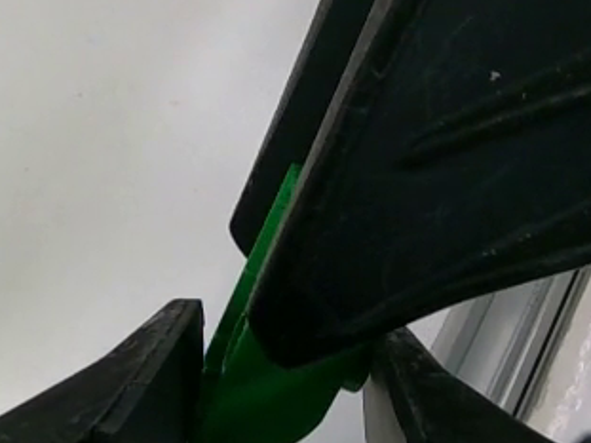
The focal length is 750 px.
Next, the distance between the point at (173, 400) and the point at (491, 2). [cm] No need to be exact. Answer in a sentence.
=> The distance of the point at (173, 400) from the point at (491, 2) is about 7 cm.
depth of the point at (173, 400)
[cm] No need to be exact. Answer in a sentence.
=> As far as I can tell, the point at (173, 400) is 12 cm from the camera.
What distance separates the point at (489, 383) from the camera, in cm? No need to be exact. Answer in a sentence.
=> The z-distance from the camera to the point at (489, 383) is 42 cm.
What distance separates the point at (322, 166) from the camera, in cm? No need to be exact. Answer in a sentence.
=> From the viewpoint of this photo, the point at (322, 166) is 10 cm away.
Judging from the image, how far is the point at (54, 120) from the point at (457, 417), in cm? No need to be exact. Answer in a sentence.
=> distance from the point at (54, 120) to the point at (457, 417) is roughly 36 cm
what depth is the point at (457, 417) at
[cm] No need to be exact. Answer in a sentence.
=> From where the picture was taken, the point at (457, 417) is about 9 cm away.
How far is the point at (54, 120) from where the picture was taken, in cm? No need to be exact. Answer in a sentence.
=> Seen from the camera, the point at (54, 120) lies at a depth of 41 cm.
